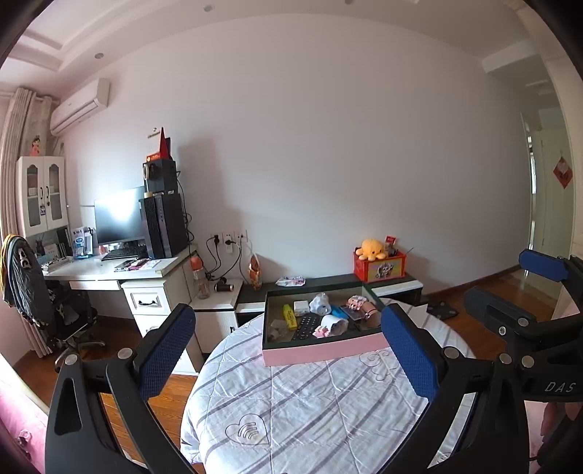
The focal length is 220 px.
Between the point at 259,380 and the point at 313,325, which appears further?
the point at 313,325

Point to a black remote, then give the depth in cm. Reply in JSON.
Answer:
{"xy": [307, 325], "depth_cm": 48.9}

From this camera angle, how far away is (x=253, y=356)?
0.423 meters

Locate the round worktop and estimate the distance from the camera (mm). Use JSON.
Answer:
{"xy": [310, 408], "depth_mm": 281}

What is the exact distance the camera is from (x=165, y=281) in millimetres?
1000

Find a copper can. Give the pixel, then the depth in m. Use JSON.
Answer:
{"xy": [371, 315], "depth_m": 0.460}

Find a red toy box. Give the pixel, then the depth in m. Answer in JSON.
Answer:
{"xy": [379, 265], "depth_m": 1.351}

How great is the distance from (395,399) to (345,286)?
0.370m

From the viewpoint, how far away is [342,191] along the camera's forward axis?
4.796ft

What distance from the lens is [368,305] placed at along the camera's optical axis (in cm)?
49.4

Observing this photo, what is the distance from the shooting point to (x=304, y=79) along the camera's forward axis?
1296 millimetres

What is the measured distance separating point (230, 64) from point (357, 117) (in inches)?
39.93

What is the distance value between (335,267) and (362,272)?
0.711 feet

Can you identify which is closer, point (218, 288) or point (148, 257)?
point (148, 257)

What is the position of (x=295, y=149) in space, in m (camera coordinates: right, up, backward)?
(0.059, 0.597, -1.397)

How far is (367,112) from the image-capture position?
1.359m

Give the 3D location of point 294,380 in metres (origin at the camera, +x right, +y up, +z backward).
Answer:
(0.014, -0.253, -0.348)

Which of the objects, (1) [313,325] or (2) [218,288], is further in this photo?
(2) [218,288]

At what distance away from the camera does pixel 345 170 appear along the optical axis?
4.712 ft

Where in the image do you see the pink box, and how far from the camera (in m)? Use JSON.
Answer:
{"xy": [321, 353], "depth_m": 0.389}

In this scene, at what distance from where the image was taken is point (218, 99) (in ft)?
4.272

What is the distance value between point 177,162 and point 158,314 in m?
1.004

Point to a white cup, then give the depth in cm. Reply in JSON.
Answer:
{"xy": [329, 324], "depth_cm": 44.4}
